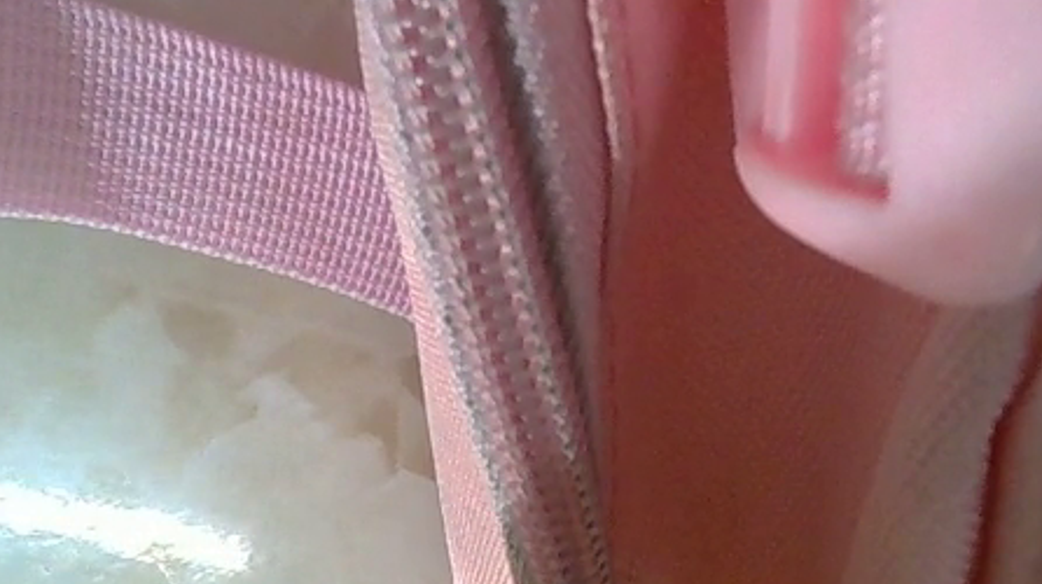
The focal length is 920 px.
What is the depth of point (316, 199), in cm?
12.2
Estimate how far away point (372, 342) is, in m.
0.140
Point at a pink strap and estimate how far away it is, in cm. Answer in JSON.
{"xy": [108, 138], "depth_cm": 10.8}
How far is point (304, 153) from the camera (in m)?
0.119
